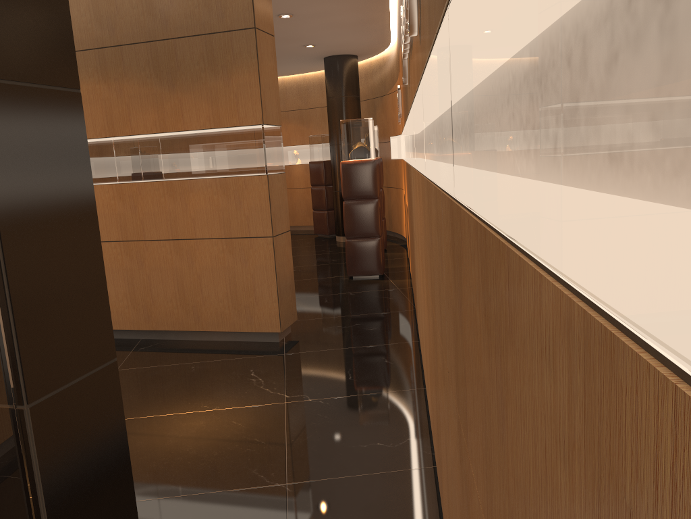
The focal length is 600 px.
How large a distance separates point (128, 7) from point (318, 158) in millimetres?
6898

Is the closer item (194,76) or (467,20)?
(467,20)

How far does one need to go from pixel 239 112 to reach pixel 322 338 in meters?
2.03

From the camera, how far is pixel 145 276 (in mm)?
5399

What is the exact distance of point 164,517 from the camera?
8.90 feet

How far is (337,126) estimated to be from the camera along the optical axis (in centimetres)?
1071

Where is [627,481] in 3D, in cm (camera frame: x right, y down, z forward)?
(16, 12, 34)

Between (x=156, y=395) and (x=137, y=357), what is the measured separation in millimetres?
998

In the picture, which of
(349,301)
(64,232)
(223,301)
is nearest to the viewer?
(64,232)

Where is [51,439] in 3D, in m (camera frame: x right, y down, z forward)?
(-0.85, 0.52, 1.73)

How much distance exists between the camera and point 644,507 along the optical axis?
31cm

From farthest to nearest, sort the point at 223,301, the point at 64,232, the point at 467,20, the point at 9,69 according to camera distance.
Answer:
the point at 223,301 > the point at 64,232 > the point at 9,69 > the point at 467,20

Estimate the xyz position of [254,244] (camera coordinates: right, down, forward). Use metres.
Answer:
(-0.77, -0.12, 5.06)

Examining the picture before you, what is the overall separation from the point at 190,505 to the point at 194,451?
1.79 feet

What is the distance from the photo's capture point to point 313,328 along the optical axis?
5564 millimetres

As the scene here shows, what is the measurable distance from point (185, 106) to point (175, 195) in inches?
29.8

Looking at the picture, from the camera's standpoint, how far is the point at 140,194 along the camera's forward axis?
17.3 feet

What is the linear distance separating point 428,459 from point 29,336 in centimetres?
209

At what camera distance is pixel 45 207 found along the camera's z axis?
5.67 feet

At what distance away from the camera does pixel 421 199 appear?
3010mm

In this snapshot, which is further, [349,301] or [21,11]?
[349,301]

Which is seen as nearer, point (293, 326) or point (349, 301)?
point (293, 326)

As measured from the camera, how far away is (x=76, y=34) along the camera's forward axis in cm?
514
